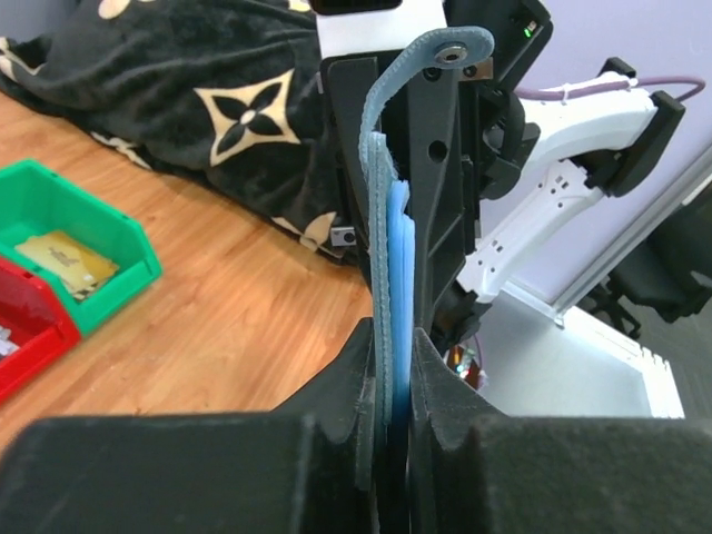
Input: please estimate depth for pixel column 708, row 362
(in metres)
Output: 2.864 metres
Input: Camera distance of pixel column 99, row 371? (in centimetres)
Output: 50.5 centimetres
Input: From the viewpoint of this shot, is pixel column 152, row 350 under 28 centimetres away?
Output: no
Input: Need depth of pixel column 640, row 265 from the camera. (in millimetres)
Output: 2224 millimetres
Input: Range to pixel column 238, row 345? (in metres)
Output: 0.590 metres
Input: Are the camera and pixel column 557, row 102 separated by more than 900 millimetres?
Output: no
